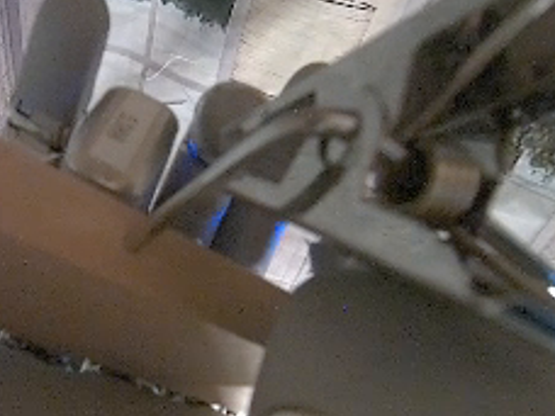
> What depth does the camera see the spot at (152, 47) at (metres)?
0.609 m
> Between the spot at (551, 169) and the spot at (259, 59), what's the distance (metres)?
0.284 m
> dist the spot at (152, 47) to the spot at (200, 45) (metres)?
0.060 m
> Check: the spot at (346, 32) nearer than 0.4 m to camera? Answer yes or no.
no
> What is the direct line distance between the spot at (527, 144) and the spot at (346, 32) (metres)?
0.187 m
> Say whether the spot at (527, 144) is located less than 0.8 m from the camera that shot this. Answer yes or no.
yes
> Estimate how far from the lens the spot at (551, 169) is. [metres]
0.570 m
